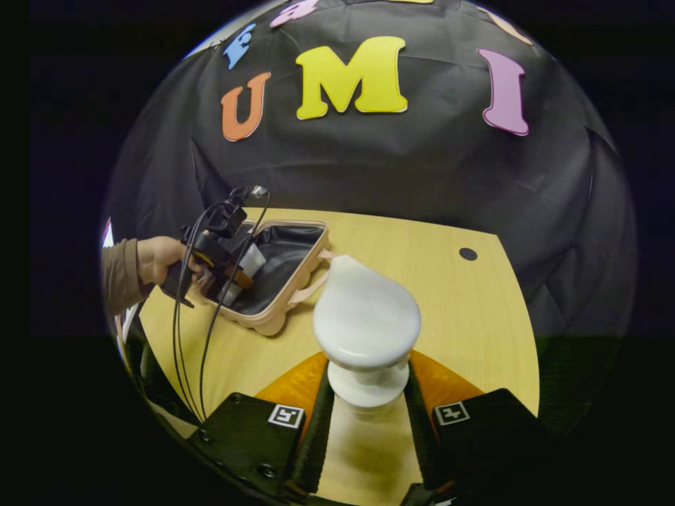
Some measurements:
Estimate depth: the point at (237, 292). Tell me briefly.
45.8 centimeters or so.
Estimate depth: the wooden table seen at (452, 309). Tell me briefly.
41.6 centimeters or so.
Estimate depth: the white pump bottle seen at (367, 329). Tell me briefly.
7.6 centimeters or so.
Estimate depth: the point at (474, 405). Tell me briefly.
5.9 centimeters or so.
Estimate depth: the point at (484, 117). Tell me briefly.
45.0 centimeters or so.
